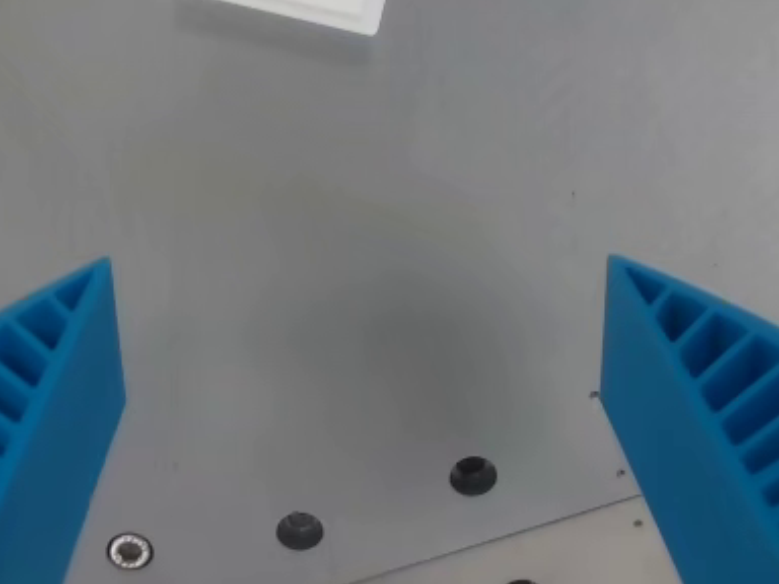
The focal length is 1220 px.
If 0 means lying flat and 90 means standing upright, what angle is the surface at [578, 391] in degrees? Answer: 0
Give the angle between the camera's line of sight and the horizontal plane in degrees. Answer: 64
